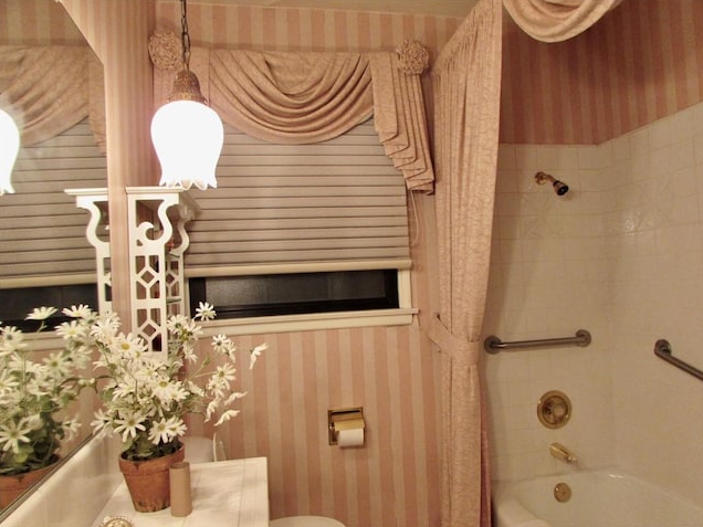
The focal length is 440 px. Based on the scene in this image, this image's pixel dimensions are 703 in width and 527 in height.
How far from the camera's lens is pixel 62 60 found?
36.8 inches

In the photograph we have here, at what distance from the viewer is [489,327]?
80.7 inches

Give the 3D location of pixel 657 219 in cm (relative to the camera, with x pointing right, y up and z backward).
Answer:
(132, 19, -188)

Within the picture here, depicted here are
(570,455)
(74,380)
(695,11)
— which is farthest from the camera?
(570,455)

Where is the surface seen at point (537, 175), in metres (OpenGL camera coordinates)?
(0.89, 0.42, -2.08)

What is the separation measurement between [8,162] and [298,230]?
120 cm

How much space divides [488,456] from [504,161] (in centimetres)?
132

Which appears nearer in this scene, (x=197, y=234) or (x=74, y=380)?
(x=74, y=380)

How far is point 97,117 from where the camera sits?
1.14 metres

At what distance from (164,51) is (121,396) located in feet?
4.61

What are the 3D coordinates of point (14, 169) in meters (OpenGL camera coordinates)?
(-0.57, 0.16, -0.74)

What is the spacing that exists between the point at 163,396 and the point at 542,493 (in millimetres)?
1831

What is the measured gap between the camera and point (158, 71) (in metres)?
1.77

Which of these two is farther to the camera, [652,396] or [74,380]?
[652,396]

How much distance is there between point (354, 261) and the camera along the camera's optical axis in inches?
74.4

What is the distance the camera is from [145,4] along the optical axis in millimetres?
1726

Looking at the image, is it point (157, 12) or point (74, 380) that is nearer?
point (74, 380)

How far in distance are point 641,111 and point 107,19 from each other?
7.07 feet

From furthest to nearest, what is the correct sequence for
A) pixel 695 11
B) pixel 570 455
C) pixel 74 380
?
pixel 570 455 → pixel 695 11 → pixel 74 380

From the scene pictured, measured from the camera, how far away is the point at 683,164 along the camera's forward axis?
1.75m

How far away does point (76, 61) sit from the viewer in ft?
3.33

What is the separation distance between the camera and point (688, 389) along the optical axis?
68.5 inches

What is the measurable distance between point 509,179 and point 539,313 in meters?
0.66
